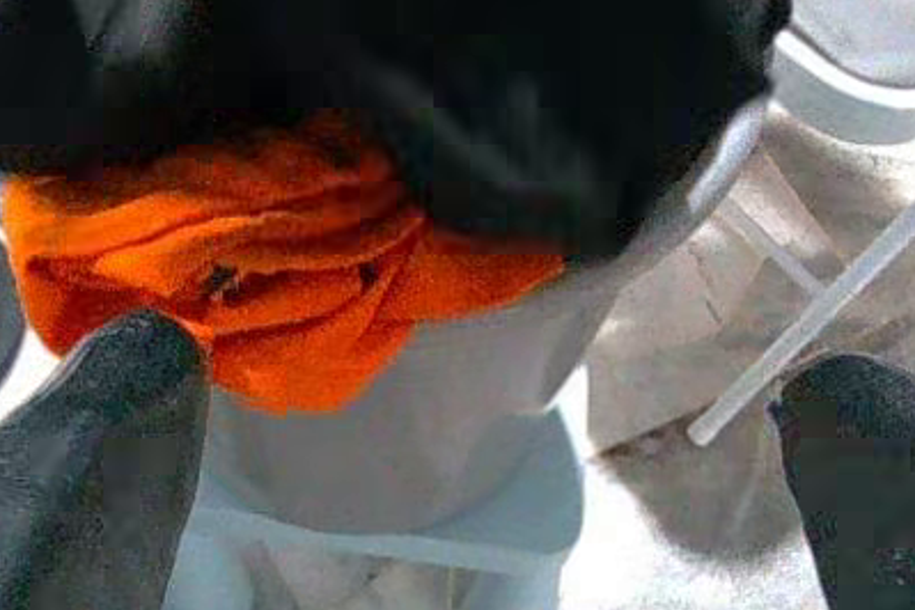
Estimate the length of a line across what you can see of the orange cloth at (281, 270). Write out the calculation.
Real size ≈ 11.7 cm
Endpoints: (31, 322), (456, 235)
Apparent size = √((456 - 31)² + (322 - 235)²) = 434 px
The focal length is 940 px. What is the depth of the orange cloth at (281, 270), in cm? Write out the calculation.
Depth = focal length × real size / apparent size = 940 × 11.7 / 434 = 25.3 cm
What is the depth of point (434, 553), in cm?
57.3
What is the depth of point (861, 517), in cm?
8.8
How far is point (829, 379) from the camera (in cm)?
9.6
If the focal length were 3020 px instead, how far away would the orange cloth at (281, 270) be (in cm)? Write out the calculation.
Depth = focal length × real size / apparent size = 3020 × 11.7 / 434 = 81.4 cm
